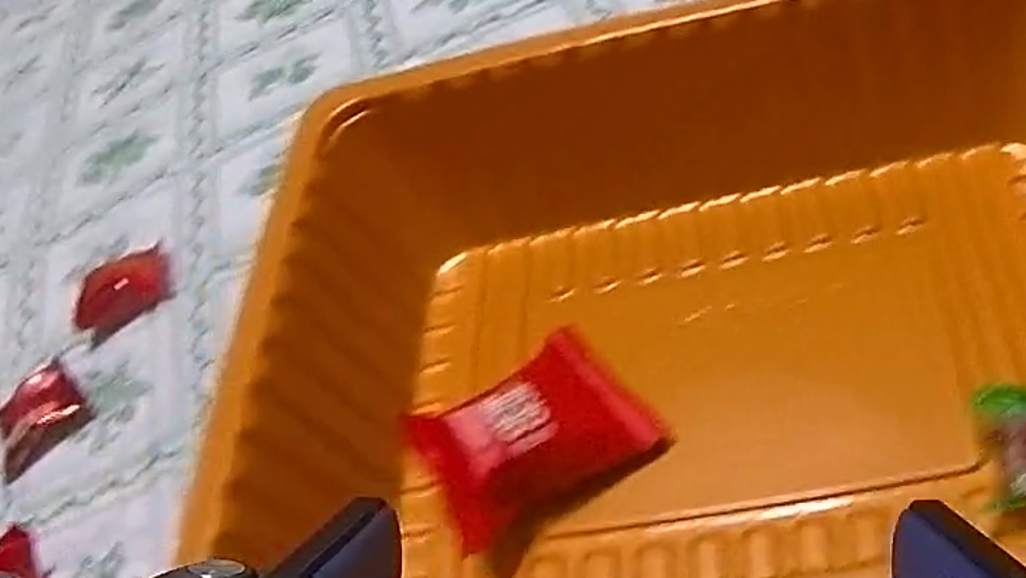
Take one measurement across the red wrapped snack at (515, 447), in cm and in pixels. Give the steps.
Physical size: about 6.0 cm
Endpoints: (443, 489), (622, 386)
Apparent size = sqrt((622 - 443)^2 + (489 - 386)^2) = 207 px
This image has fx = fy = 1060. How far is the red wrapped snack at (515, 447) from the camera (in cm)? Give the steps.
Depth = focal length * physical size / apparent size = 1060 * 6.0 / 207 = 30.7 cm
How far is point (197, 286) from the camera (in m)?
0.411
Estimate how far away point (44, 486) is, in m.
0.358
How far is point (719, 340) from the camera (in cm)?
32.7
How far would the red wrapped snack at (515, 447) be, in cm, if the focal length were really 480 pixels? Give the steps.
Depth = focal length * physical size / apparent size = 480 * 6.0 / 207 = 13.9 cm
